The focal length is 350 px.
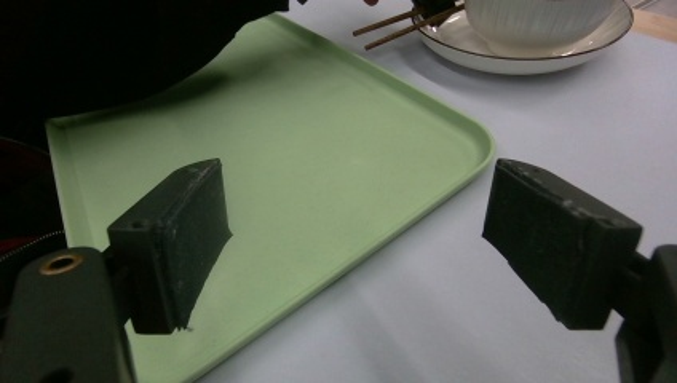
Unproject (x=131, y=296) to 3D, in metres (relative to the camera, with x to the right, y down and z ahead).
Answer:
(-0.043, 0.022, 0.072)

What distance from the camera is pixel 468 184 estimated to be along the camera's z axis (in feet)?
0.743

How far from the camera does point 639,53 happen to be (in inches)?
11.95

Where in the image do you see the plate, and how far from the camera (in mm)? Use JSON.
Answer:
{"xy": [524, 59], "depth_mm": 269}

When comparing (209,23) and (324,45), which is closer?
(209,23)

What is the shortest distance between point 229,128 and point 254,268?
5.55 inches

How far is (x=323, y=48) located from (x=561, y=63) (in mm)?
216

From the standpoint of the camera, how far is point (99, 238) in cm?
22.9

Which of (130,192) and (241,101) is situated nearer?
(130,192)

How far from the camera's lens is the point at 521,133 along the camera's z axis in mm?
253

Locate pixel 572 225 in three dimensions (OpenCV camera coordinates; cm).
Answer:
(5.0, 0.7, 7.4)

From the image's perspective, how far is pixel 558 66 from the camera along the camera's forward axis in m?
0.273

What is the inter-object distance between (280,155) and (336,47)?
15.0cm

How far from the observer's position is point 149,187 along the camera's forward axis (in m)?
0.256

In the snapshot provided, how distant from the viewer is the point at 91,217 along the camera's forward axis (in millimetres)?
242

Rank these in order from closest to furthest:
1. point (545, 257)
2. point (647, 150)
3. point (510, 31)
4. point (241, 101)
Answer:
point (545, 257) < point (647, 150) < point (510, 31) < point (241, 101)

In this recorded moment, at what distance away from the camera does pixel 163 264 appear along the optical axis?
7.1 cm

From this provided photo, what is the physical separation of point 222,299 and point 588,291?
0.169 m
